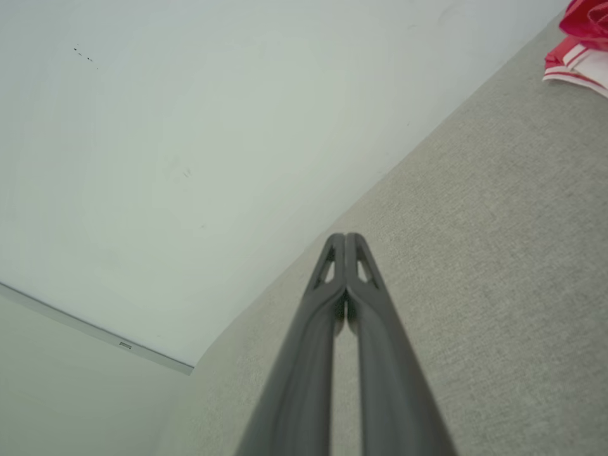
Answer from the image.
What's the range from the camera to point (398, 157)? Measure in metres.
0.602 metres

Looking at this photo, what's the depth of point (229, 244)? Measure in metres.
0.800 metres

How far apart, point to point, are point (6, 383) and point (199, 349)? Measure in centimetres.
49.4 centimetres

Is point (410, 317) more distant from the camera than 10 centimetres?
yes

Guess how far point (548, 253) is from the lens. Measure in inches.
6.6 inches

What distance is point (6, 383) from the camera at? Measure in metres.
0.875 metres

